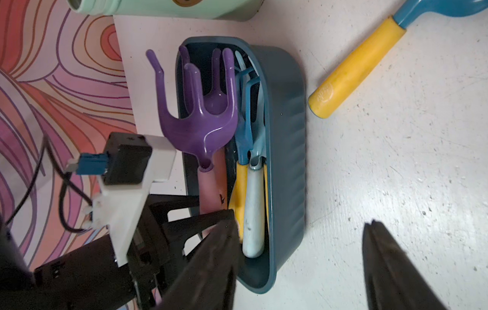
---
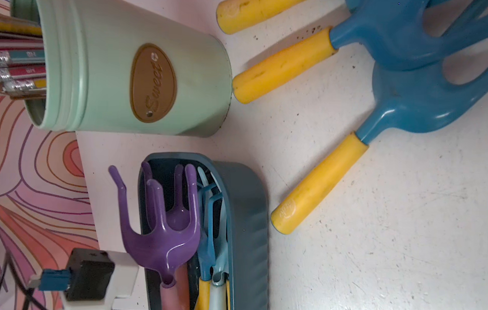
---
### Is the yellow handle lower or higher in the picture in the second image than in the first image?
lower

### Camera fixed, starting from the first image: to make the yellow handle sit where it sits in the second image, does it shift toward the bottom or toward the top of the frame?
toward the bottom

